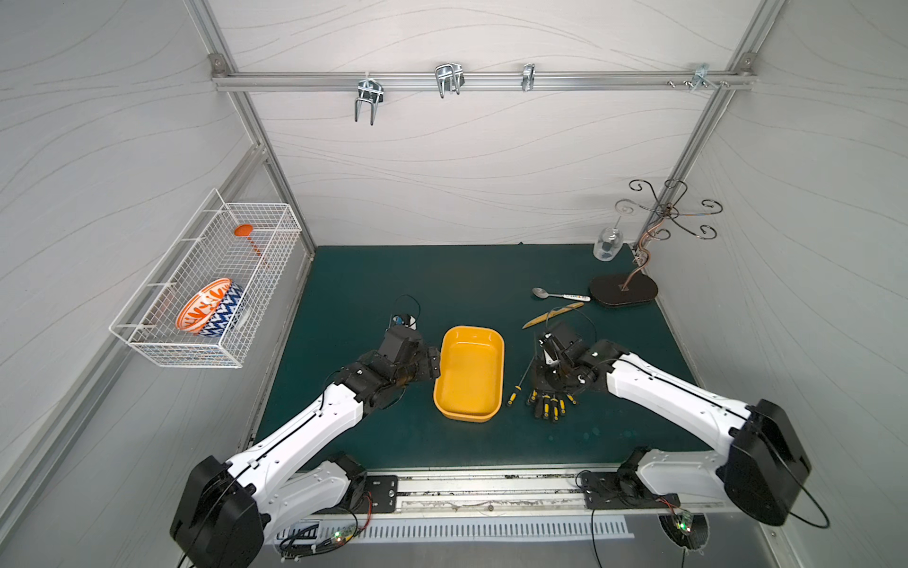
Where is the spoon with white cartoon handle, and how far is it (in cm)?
(536, 291), 109.5 cm
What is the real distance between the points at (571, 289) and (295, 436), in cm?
88.3
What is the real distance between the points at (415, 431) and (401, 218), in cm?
68.2
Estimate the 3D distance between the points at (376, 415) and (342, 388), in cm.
7.7
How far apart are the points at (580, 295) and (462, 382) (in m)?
0.47
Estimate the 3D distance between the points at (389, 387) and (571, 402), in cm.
51.0
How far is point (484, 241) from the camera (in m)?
1.25
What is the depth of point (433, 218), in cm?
120.5
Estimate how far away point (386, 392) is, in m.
0.58
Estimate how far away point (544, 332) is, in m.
0.67
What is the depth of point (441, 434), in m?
0.84
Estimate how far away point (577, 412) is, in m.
0.87
